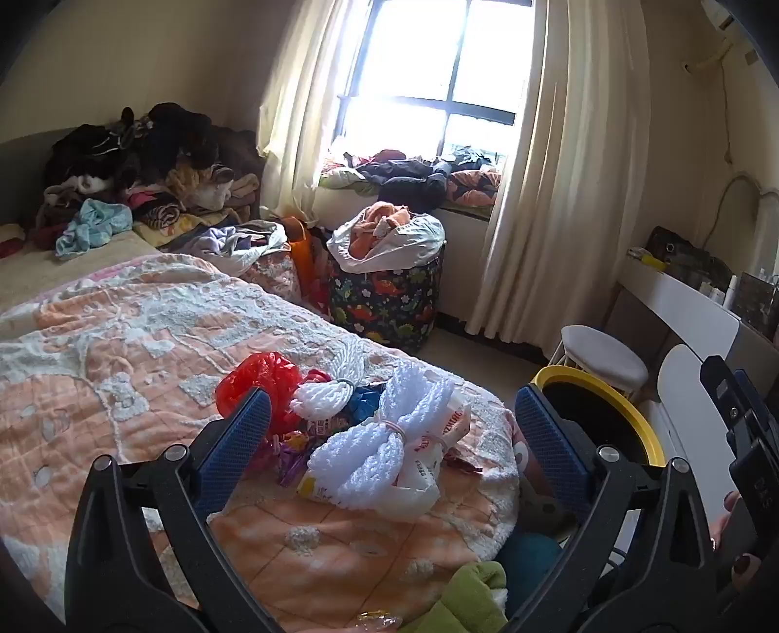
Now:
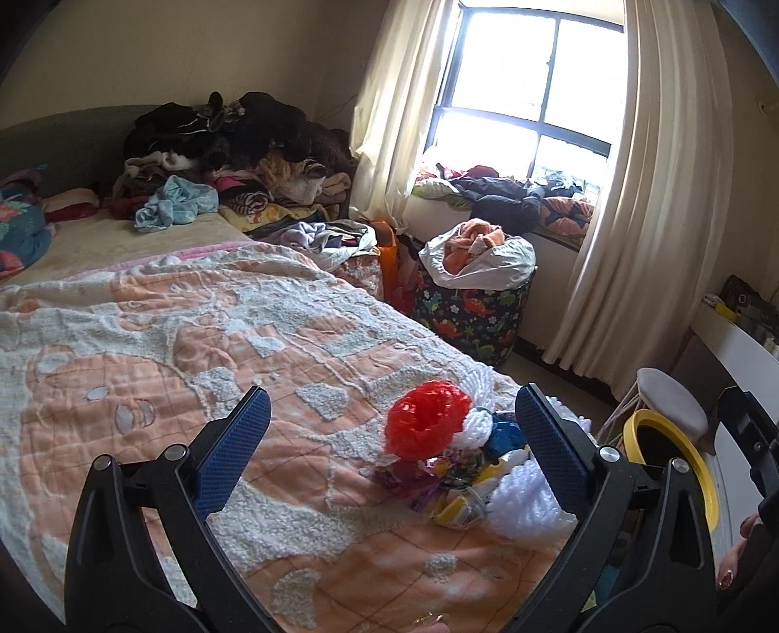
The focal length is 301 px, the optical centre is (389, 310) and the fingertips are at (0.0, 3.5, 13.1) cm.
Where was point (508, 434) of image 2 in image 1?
[375, 404]
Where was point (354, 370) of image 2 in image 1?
[231, 359]
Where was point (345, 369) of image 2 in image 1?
[224, 359]
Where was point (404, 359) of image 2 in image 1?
[280, 343]
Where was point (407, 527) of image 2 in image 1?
[272, 501]
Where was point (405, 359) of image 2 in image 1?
[280, 343]
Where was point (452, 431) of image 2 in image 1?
[283, 401]
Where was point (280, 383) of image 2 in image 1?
[167, 380]
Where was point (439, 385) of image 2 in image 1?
[260, 356]
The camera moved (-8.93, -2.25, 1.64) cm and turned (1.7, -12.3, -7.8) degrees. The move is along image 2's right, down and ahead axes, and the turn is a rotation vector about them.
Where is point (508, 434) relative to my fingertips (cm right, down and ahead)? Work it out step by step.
Same point in image 1: (375, 404)
Lens distortion: too large to triangulate
Depth by eye ≈ 28.7 cm
Right of the camera ≈ 12.9 cm
Down from the camera ≈ 13.4 cm
From the fingertips = (right, down, depth) − fingertips = (12.9, 13.4, 28.7) − (0.0, 3.5, 13.1) = (12.9, 9.9, 15.6) cm
Would the fingertips close on that exact spot? no
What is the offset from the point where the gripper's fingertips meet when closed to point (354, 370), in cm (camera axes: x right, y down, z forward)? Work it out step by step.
Same point in image 1: (231, 359)
Lens distortion: too large to triangulate
Depth by eye ≈ 36.1 cm
Right of the camera = (x − centre x) × depth ÷ focal length = (354 − 389) × 36.1 ÷ 301 = -4.2 cm
Down from the camera = (y − centre y) × depth ÷ focal length = (370 − 310) × 36.1 ÷ 301 = 7.2 cm
From the fingertips = (right, down, depth) − fingertips = (-4.2, 7.2, 36.1) − (0.0, 3.5, 13.1) = (-4.2, 3.7, 23.0) cm
Would the fingertips close on that exact spot? no
